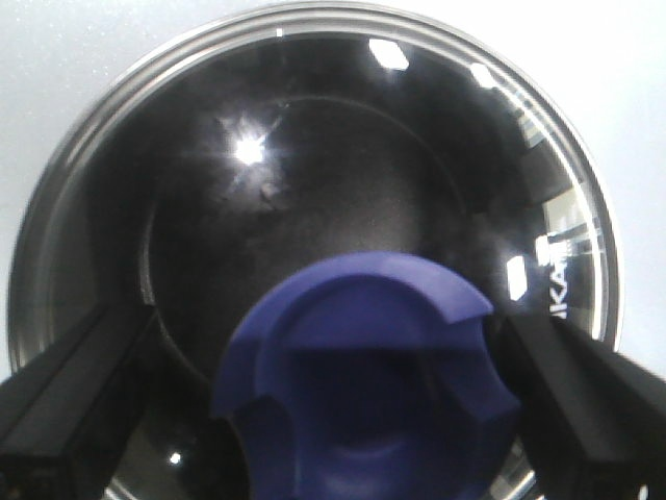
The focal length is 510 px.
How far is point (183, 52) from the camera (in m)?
0.146
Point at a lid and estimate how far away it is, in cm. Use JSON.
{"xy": [295, 135], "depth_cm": 21.0}
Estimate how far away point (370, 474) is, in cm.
9.7
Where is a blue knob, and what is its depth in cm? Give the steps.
Pixel: (359, 390)
Edge pixels: (216, 376), (496, 376)
Apparent size = 496 - 216 = 280 px
Real size: about 5.2 cm
Depth = focal length * real size / apparent size = 510 * 5.2 / 280 = 9.5 cm
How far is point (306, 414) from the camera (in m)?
0.097
